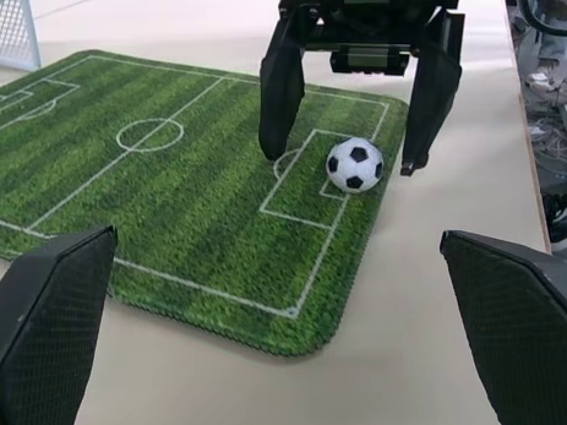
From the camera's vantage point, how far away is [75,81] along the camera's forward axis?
0.30m

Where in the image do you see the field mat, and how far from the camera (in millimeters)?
(98, 188), 198 millimeters

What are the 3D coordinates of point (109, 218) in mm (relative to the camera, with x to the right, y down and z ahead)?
(-67, 2, 181)

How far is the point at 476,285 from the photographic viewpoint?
93 mm

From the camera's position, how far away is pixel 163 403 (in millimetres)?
123

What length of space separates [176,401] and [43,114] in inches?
7.77

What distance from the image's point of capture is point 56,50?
34.7cm

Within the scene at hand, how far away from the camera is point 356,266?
6.55 inches

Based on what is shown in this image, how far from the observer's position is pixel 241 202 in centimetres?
19.3

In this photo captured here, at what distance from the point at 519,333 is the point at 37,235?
159 mm

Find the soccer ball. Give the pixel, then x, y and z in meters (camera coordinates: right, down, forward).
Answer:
[354, 163], at (0.028, -0.019, 0.194)

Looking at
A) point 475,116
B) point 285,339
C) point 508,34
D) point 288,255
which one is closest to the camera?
point 285,339

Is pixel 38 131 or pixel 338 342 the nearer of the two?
pixel 338 342

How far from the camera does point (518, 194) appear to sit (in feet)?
0.70

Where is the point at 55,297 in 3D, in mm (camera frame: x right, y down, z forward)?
(-34, 13, 70)

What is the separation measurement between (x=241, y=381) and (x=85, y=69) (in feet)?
0.85

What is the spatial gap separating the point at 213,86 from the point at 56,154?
0.357 ft

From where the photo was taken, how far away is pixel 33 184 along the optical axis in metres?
0.20

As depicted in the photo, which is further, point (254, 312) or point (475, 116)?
point (475, 116)
